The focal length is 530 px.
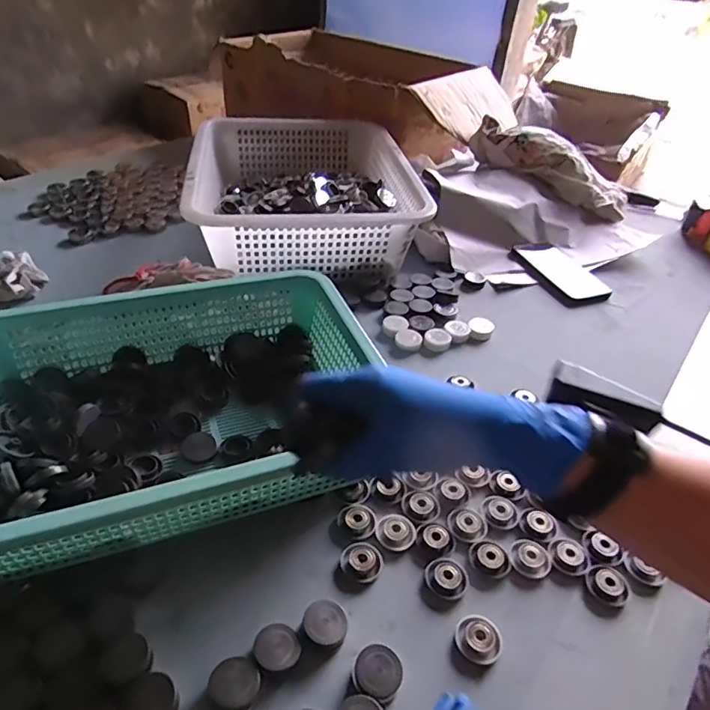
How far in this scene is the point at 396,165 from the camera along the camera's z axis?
0.874 meters

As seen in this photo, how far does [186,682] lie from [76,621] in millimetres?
89

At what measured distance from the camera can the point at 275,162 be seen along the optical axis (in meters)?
1.051

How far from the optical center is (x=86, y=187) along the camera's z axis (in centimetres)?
99.9

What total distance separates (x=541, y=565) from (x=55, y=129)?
2516mm

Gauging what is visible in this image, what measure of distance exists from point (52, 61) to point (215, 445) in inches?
90.69

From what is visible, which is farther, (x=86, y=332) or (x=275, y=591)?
(x=86, y=332)

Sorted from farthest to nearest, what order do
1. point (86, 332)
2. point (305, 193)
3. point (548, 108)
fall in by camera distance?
point (548, 108), point (305, 193), point (86, 332)

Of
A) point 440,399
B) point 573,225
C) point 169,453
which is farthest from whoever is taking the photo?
point 573,225

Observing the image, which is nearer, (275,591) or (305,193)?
(275,591)

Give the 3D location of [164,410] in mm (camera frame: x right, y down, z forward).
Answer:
(-195, 56, 540)

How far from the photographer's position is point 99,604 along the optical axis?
38.5cm

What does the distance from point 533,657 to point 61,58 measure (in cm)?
261.7

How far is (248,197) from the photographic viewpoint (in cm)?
89.0

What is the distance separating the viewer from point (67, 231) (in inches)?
33.90

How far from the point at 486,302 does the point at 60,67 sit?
222.2 centimetres

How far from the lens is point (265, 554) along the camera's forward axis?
0.463m

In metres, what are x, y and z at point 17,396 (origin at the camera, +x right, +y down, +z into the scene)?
(-0.332, 0.041, 0.518)

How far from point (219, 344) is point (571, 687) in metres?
0.459

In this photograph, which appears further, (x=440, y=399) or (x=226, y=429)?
(x=226, y=429)

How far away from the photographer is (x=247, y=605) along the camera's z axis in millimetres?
428

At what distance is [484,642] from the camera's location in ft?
1.267

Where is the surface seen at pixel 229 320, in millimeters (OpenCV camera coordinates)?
(-143, -39, 599)
